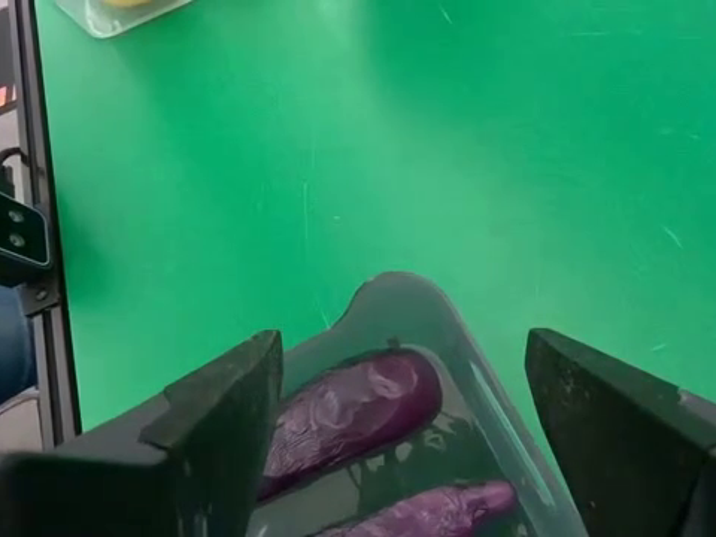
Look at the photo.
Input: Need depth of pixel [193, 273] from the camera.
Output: 31.1 cm
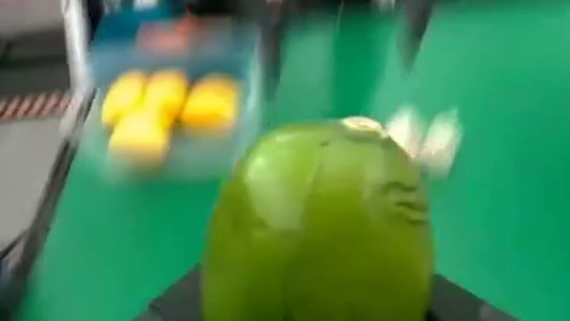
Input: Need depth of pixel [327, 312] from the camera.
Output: 6.4 cm
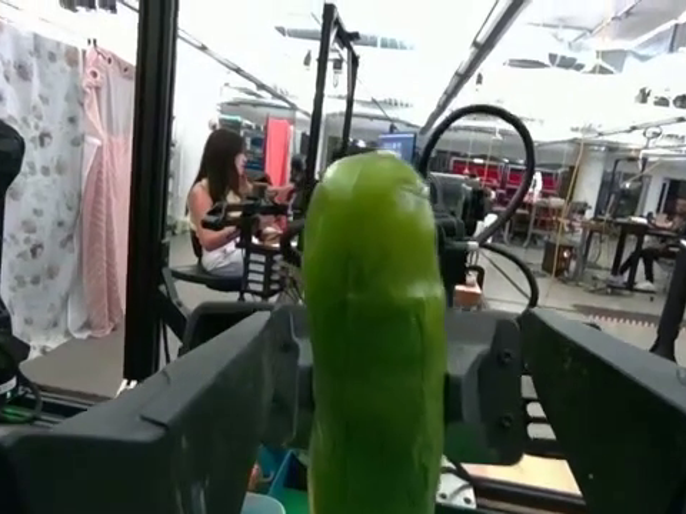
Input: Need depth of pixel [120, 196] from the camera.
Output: 304.9 cm
